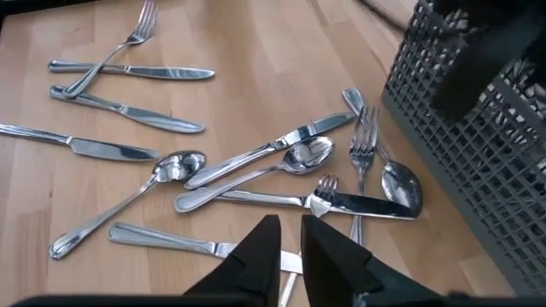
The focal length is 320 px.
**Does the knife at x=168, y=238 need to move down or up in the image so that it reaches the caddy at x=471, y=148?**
Up

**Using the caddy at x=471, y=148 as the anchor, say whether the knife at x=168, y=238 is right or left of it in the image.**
Left

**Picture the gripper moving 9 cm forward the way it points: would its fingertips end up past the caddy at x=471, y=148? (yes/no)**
No

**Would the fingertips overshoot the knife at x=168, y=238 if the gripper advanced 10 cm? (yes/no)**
No

